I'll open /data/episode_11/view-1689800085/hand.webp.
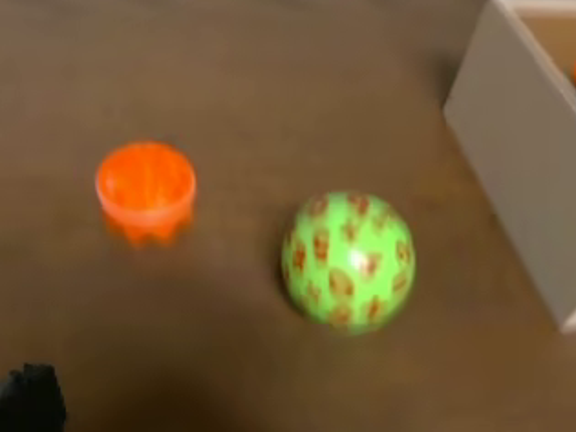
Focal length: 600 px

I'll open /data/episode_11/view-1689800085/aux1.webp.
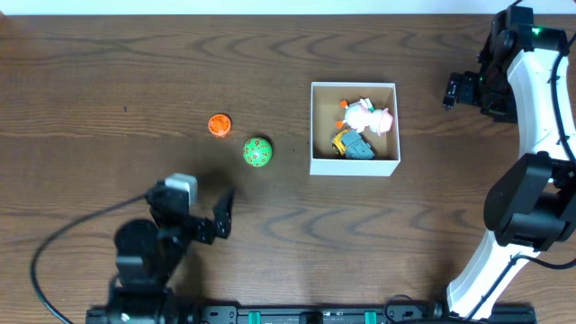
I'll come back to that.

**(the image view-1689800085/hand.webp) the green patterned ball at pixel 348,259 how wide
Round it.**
0.06 m

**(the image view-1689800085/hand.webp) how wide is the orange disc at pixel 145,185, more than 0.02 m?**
yes

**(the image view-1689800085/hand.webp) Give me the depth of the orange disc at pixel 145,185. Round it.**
0.32 m

